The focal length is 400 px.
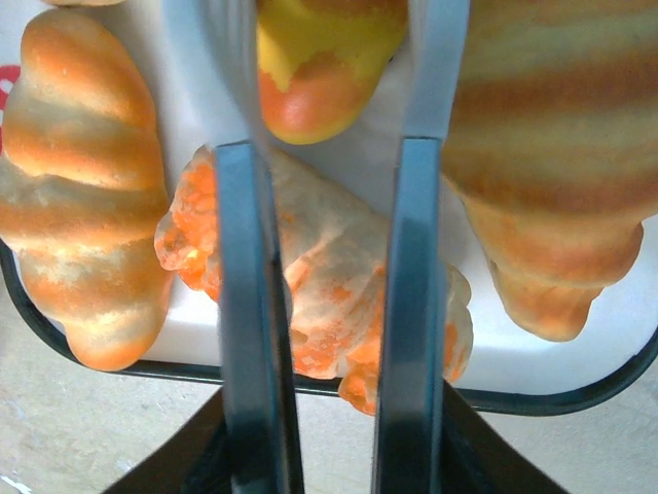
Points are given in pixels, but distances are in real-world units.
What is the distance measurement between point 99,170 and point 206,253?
0.047m

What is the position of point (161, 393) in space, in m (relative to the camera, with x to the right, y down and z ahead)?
(-0.086, 0.076, 0.205)

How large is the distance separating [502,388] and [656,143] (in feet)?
0.376

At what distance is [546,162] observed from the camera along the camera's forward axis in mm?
102

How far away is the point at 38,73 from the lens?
0.128 meters

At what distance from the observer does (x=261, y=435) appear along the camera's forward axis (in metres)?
0.067

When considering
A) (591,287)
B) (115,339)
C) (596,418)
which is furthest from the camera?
(596,418)

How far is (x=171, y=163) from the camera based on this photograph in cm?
15.7

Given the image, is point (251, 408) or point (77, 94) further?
point (77, 94)

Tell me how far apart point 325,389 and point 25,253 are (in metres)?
0.126

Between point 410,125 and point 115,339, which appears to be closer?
point 410,125

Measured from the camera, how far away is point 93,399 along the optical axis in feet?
0.696

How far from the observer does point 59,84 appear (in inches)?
5.01

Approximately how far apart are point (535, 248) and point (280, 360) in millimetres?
86

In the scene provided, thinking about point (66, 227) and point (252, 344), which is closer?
point (252, 344)

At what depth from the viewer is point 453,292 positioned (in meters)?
0.129

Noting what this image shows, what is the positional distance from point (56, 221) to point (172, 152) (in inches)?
1.86

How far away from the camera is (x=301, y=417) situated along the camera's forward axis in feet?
0.654

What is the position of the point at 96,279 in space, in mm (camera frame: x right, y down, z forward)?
(-82, 12, 142)

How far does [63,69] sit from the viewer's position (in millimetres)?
127

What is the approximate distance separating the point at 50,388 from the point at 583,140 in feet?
0.857

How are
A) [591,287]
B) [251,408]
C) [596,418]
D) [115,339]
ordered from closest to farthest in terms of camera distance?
[251,408], [591,287], [115,339], [596,418]

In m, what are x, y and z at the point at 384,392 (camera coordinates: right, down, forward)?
(0.009, 0.025, 0.067)
